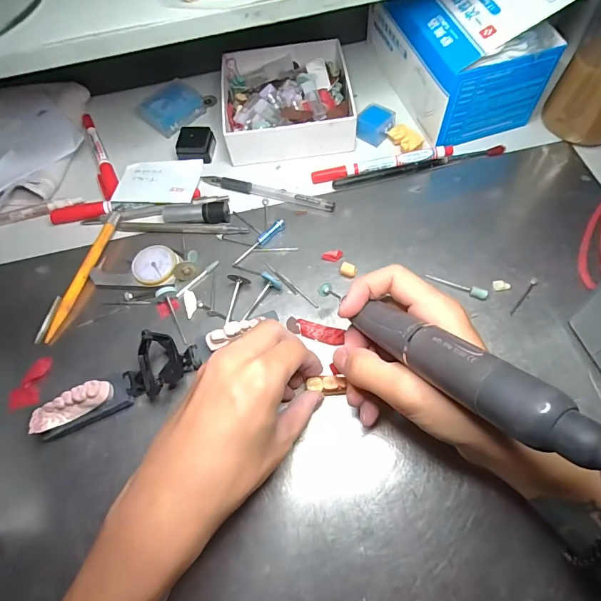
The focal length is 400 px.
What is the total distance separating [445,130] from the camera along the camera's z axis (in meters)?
0.377

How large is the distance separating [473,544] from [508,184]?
29.8 cm

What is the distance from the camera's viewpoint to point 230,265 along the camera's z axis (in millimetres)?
349

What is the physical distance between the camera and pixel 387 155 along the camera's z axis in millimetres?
387

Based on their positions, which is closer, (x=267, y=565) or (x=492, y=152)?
(x=267, y=565)

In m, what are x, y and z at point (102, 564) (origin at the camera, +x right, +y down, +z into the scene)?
(-0.092, 0.123, 0.188)

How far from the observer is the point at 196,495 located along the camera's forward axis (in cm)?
18.8

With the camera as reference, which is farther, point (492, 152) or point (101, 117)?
point (101, 117)

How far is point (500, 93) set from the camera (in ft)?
1.161

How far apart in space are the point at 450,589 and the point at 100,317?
1.029ft

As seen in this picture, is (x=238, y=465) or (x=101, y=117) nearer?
(x=238, y=465)

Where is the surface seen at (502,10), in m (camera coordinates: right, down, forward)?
(0.163, -0.234, 0.326)

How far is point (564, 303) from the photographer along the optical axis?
311mm

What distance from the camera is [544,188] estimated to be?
36.9 centimetres

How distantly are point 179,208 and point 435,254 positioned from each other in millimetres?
232

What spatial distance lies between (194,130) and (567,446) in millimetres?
401

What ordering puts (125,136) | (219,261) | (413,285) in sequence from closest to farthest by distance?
(413,285) → (219,261) → (125,136)

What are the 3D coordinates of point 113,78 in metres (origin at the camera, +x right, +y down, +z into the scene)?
(-0.214, -0.254, 0.462)

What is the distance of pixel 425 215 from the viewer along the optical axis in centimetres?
35.8

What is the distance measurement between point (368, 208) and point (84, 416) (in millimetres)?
283

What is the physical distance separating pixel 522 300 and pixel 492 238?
0.203ft

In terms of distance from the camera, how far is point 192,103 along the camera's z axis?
0.429m

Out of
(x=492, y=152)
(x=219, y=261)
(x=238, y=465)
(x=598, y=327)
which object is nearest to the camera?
(x=238, y=465)
